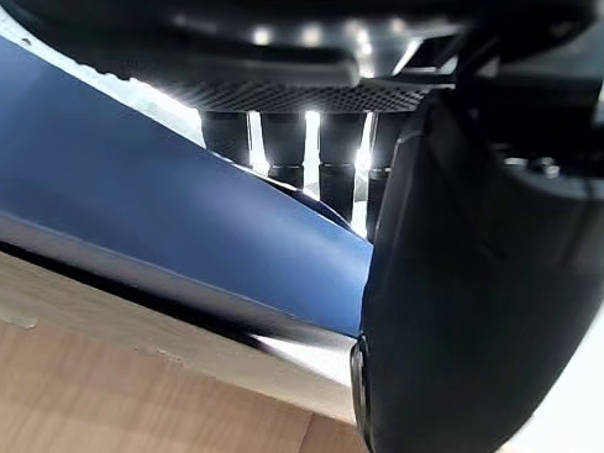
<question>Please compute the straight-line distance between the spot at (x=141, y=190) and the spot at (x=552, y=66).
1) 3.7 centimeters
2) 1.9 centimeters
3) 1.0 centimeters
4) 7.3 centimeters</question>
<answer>4</answer>
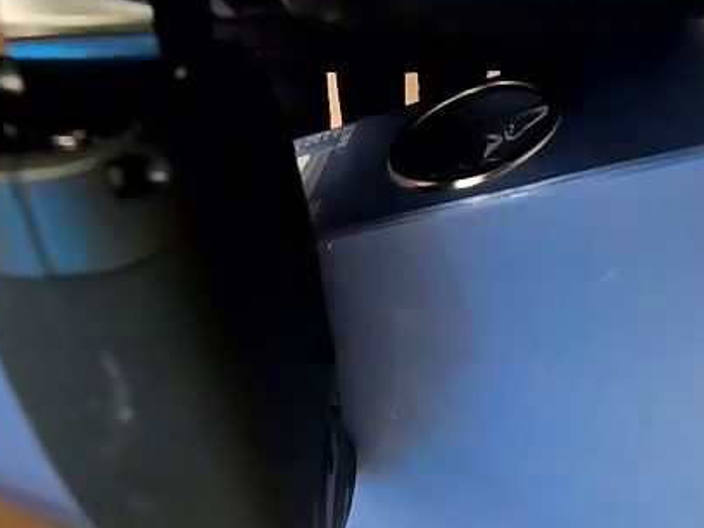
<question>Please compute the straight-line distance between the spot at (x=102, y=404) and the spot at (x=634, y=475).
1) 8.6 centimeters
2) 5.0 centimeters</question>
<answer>1</answer>
